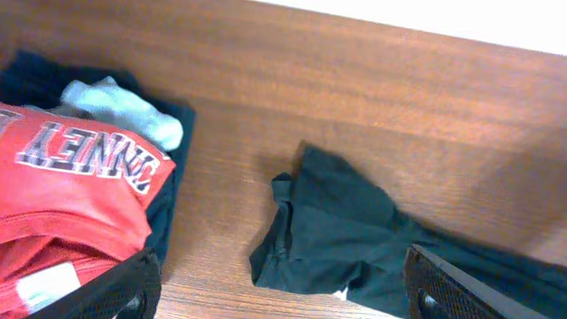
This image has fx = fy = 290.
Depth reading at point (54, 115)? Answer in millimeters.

about 267 millimeters

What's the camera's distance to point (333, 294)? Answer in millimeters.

about 365 millimeters

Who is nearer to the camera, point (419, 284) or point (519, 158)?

point (419, 284)

